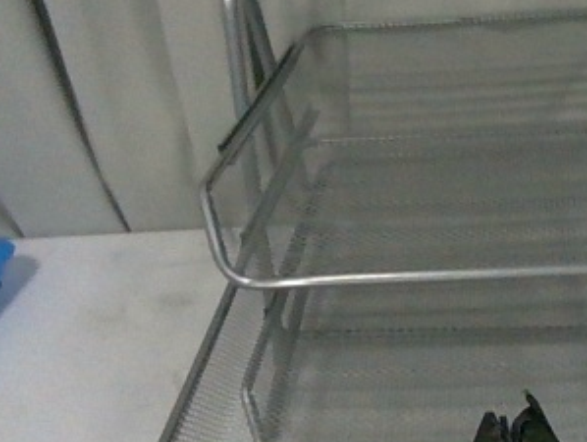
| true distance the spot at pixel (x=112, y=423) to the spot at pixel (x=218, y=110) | 26.1 cm |
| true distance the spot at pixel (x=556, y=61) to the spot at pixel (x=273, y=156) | 25.8 cm |
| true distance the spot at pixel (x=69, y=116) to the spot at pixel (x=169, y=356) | 23.0 cm |
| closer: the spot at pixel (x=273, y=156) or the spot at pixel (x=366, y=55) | the spot at pixel (x=273, y=156) |
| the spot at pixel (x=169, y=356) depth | 58.7 cm |
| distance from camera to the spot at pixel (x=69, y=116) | 68.6 cm |
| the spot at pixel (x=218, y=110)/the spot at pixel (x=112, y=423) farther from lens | the spot at pixel (x=218, y=110) |
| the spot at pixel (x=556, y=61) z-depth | 60.0 cm |
